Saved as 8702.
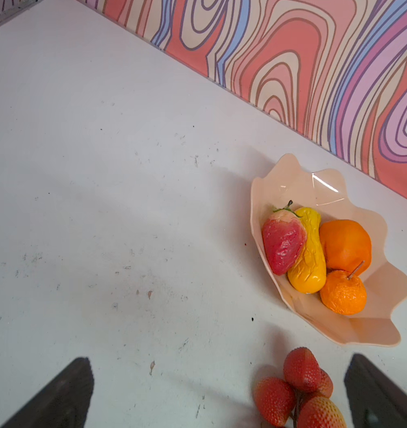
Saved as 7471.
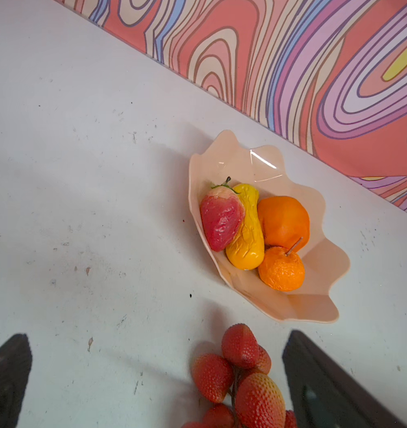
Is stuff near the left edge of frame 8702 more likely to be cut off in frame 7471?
yes
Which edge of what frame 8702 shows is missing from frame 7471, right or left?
left
